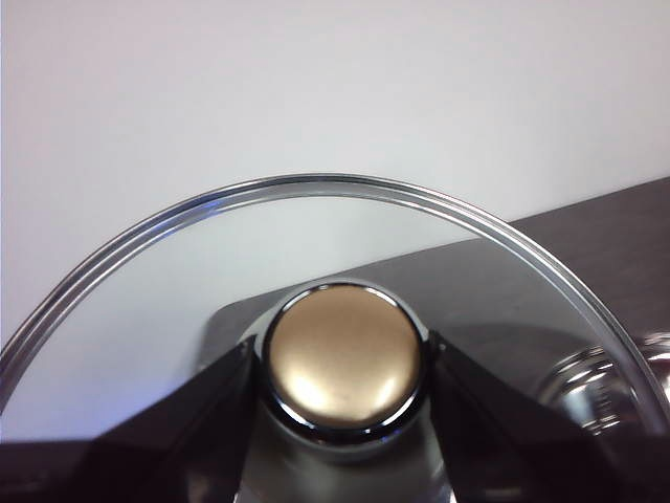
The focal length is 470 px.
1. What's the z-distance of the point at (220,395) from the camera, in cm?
9.6 centimetres
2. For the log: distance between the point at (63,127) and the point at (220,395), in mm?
689 millimetres
